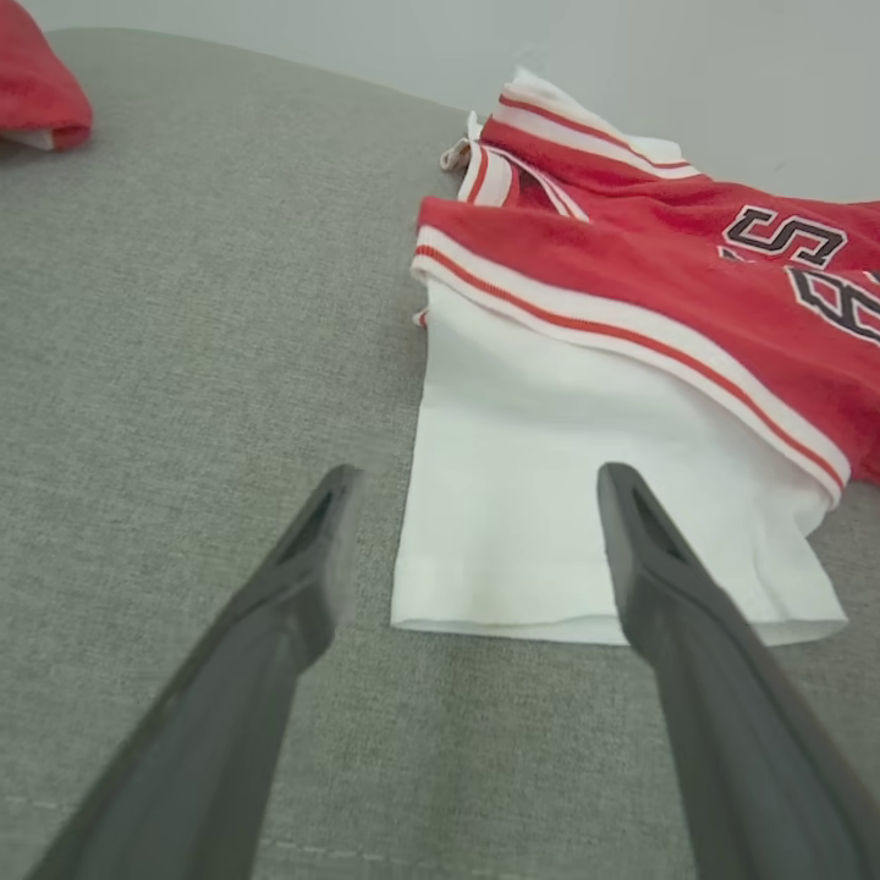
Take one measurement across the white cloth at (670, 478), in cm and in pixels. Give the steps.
Actual size: about 12.6 cm
Edges: (414, 453), (824, 494)
Apparent size = sqrt((824 - 414)^2 + (494 - 453)^2) = 412 px
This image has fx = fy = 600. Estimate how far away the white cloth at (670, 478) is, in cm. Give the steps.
Depth = focal length * actual size / apparent size = 600 * 12.6 / 412 = 18.3 cm
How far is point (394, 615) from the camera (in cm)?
14.2
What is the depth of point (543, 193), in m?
0.28
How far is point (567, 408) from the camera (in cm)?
17.7
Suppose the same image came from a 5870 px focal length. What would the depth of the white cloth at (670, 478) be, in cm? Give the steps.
Depth = focal length * actual size / apparent size = 5870 * 12.6 / 412 = 179.5 cm
